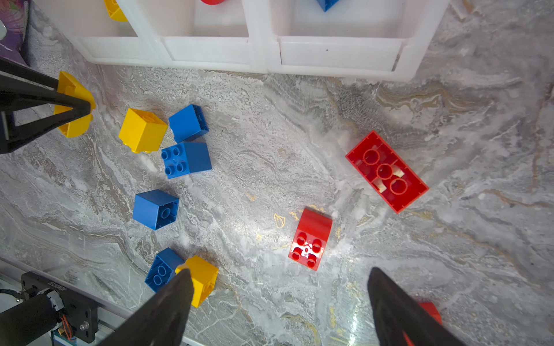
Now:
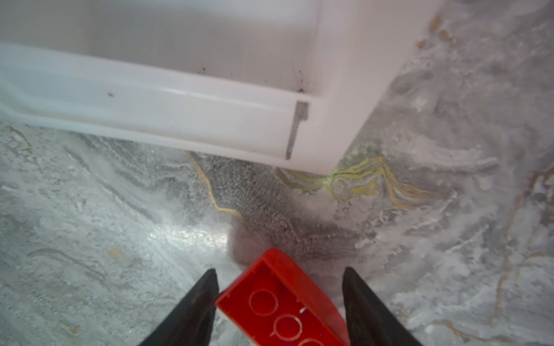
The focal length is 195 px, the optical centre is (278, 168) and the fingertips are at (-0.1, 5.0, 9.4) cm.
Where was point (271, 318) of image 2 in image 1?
[375, 166]
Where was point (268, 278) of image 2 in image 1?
[374, 143]
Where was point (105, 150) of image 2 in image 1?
[284, 95]
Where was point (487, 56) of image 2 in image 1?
[506, 20]
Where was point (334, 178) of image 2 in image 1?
[411, 98]
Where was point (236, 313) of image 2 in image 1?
[356, 162]
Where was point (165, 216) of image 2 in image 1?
[311, 128]
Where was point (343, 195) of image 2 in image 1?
[416, 108]
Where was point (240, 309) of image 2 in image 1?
[358, 160]
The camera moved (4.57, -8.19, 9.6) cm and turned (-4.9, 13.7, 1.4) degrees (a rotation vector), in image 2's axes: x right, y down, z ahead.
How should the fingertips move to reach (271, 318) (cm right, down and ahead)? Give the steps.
In image 1: (375, 166)
Lens distortion: small
Without the rotation = (375, 166) rotated by (4.9, -13.7, -1.4) degrees = (322, 148)
Parallax in y = 148 − 318 = -170 px
Pixels from centre = 148 − 168 = -20 px
Depth = (focal length × move down − pixels from centre × move ahead) ÷ parallax = (195 × (-8.19) − (-20) × 9.6) ÷ (-170) = (-1597.05 − (-192)) ÷ (-170) = -1405.05 ÷ (-170) = 8.3 cm
Right of the camera ≈ -0.3 cm
Down from the camera ≈ 6.0 cm
From the fingertips = (right, down, depth) − fingertips = (-0.3, 6.0, 8.3) − (-0.1, 5.0, 9.4) = (-0.2, 1.0, -1.1) cm
If I closed now, would that point be between the fingertips? yes
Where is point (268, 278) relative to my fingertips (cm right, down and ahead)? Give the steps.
In image 1: (374, 143)
Lens distortion: small
Without the rotation = (374, 143) rotated by (4.9, -13.7, -1.4) degrees = (321, 127)
Parallax in y = 127 − 278 = -151 px
Pixels from centre = 127 − 168 = -41 px
Depth = (focal length × move down − pixels from centre × move ahead) ÷ parallax = (195 × (-8.19) − (-41) × 9.6) ÷ (-151) = (-1597.05 − (-393.6)) ÷ (-151) = -1203.45 ÷ (-151) = 8.0 cm
Right of the camera ≈ -0.4 cm
Down from the camera ≈ 4.2 cm
From the fingertips = (right, down, depth) − fingertips = (-0.4, 4.2, 8.0) − (-0.1, 5.0, 9.4) = (-0.3, -0.8, -1.4) cm
If I closed now, would that point be between the fingertips? maybe
